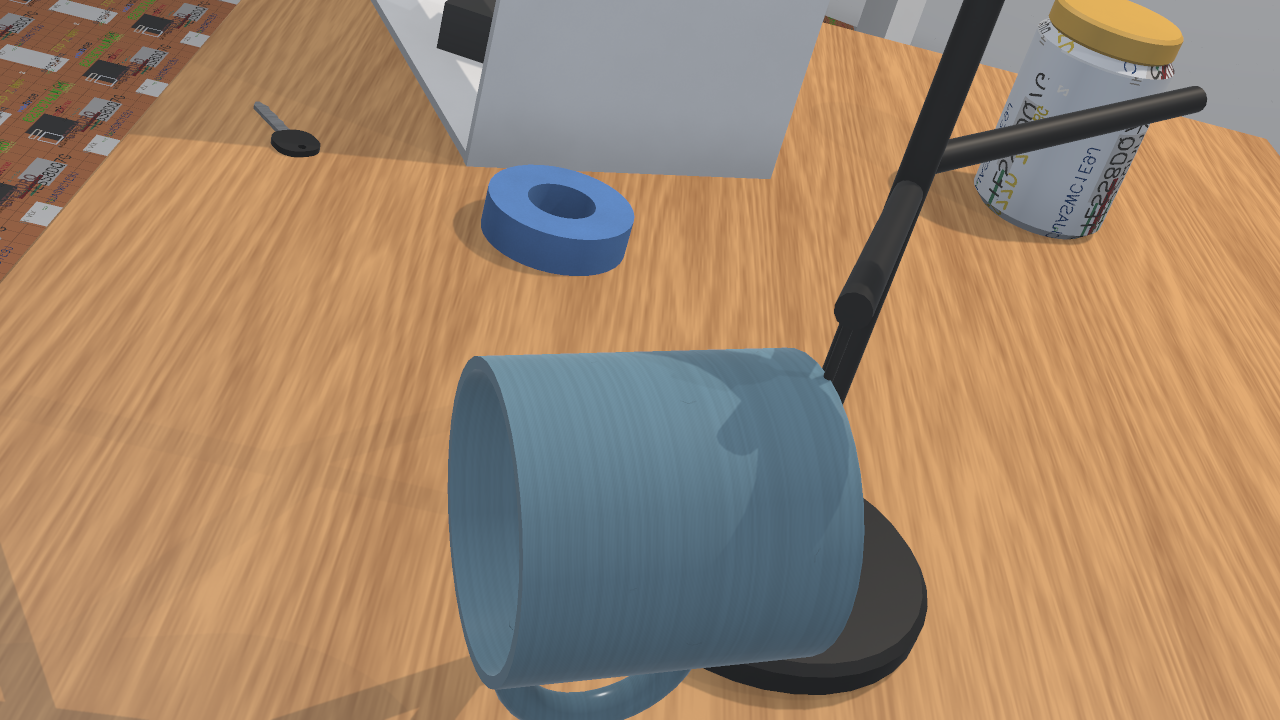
spatial distance the mug near (647,520) to the jar near (1069,79)	55 centimeters
estimated depth of the jar near (1069,79)	76 centimeters
camera range to the key near (288,137)	68 centimeters
the mug near (647,520) depth from viewpoint	30 centimeters
how much farther the point at (881,5) is than the point at (1072,114)	198 centimeters
depth at the point at (643,42)	70 centimeters
